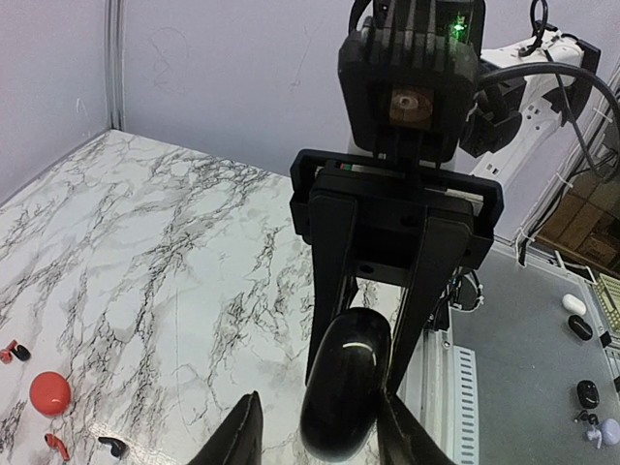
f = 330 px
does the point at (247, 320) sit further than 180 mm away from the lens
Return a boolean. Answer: True
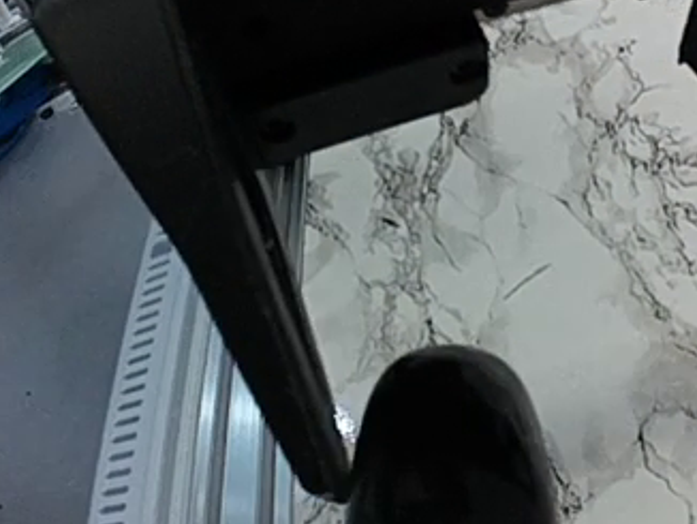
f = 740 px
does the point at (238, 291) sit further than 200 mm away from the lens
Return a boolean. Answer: False
